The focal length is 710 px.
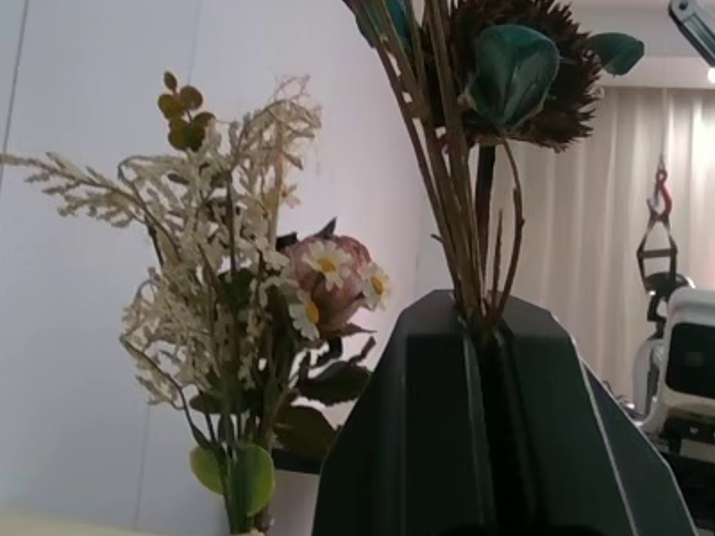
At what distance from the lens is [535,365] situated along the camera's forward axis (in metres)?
0.070

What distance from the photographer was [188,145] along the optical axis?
0.337 meters

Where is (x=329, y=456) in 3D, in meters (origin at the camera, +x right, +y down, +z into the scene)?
(-0.003, 0.018, 0.068)

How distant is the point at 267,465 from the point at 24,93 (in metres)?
0.750

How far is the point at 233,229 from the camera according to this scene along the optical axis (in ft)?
0.954

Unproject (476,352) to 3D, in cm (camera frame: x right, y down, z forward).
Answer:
(1.3, 0.9, 7.8)

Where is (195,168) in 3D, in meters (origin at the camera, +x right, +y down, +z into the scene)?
(-0.070, -0.044, 0.316)

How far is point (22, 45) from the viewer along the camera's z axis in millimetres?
859

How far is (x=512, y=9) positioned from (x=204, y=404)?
223 millimetres

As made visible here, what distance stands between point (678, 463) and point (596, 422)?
273 mm

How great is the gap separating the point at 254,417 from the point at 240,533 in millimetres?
45

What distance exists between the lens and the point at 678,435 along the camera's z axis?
307 mm

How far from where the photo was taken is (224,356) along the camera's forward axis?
0.283 metres

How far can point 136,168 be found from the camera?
340 mm

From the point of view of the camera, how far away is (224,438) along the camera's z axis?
0.280 m

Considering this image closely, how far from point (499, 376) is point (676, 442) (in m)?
0.276

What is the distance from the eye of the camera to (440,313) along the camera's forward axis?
3.30 inches
